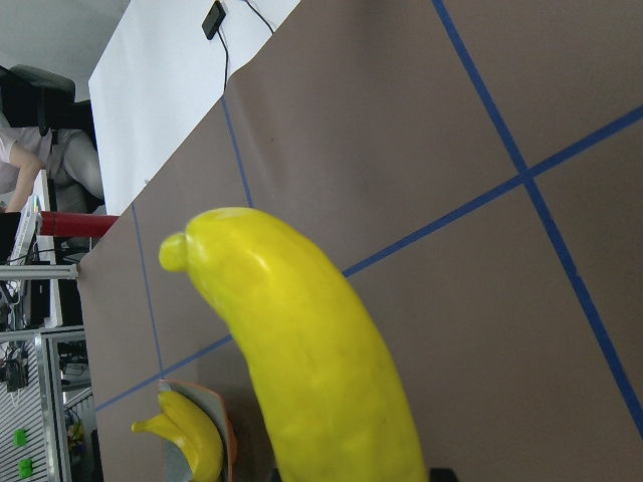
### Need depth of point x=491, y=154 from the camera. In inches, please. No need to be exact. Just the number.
19

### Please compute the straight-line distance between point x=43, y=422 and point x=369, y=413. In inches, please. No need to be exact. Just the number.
74

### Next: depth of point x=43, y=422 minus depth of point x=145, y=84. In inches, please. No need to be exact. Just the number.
13

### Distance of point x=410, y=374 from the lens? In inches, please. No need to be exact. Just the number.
21

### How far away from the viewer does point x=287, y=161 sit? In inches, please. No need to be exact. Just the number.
27

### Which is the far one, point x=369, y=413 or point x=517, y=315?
point x=517, y=315

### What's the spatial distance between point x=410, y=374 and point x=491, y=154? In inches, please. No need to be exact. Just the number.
10

